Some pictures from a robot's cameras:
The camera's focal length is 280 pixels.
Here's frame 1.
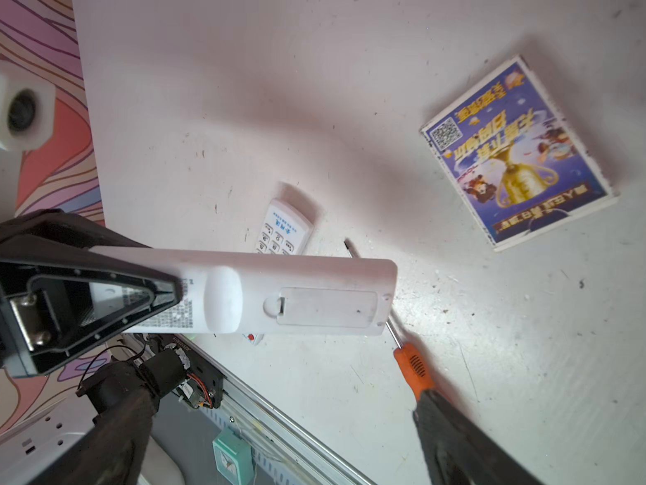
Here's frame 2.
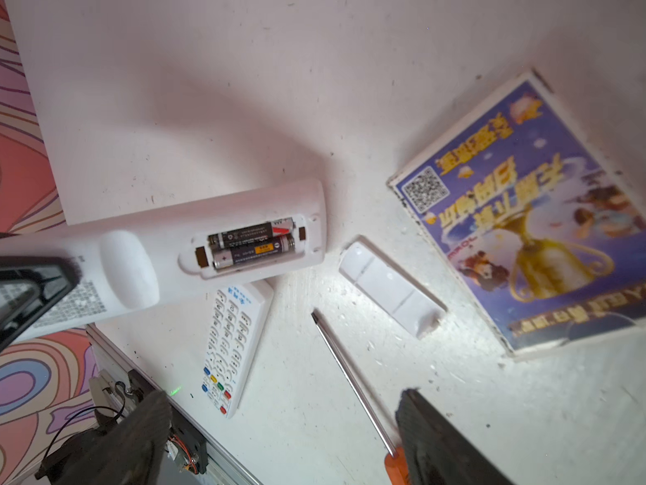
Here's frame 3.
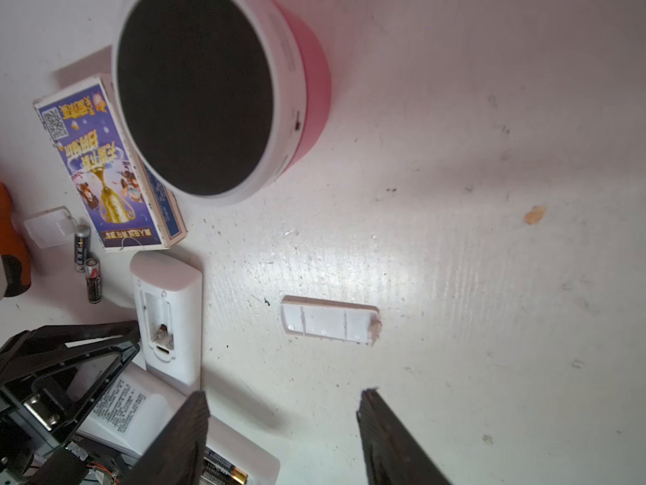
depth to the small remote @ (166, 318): 0.20 metres
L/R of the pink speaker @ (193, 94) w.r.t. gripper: Left
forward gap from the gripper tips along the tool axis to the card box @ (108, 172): 0.10 metres
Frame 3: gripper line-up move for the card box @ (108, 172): 0.10 metres to the left, then 0.05 metres up
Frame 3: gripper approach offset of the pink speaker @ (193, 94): 0.03 metres
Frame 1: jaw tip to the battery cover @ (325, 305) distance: 0.07 metres
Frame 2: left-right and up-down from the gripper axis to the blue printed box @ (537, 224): 0.09 metres to the right, then 0.05 metres up
